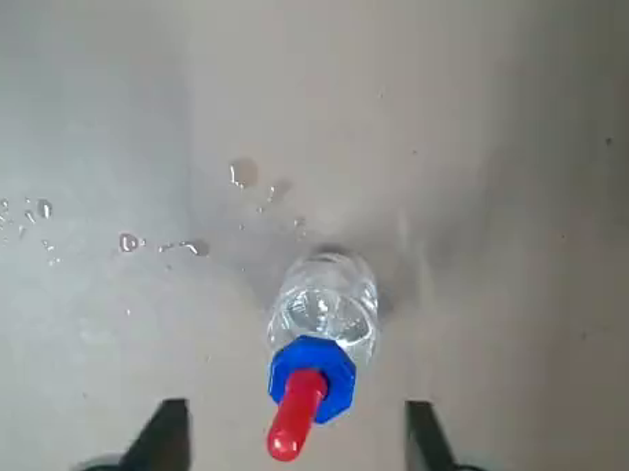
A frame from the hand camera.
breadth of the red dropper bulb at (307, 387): 1.3cm
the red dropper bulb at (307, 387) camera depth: 19.9cm
